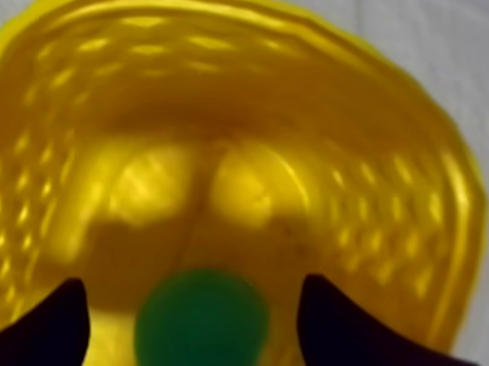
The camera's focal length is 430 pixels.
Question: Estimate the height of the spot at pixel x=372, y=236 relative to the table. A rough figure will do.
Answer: 43 mm

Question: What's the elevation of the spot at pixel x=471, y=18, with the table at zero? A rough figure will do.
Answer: 0 mm

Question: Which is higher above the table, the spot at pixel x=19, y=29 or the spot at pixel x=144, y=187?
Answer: the spot at pixel x=19, y=29

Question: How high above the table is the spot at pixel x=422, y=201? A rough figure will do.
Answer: 71 mm

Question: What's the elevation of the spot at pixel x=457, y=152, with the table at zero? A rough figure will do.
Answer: 96 mm

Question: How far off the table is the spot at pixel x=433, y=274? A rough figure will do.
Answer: 82 mm

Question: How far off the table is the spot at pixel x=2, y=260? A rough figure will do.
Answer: 43 mm

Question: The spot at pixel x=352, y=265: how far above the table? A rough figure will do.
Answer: 33 mm

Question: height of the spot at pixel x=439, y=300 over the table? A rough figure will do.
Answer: 89 mm

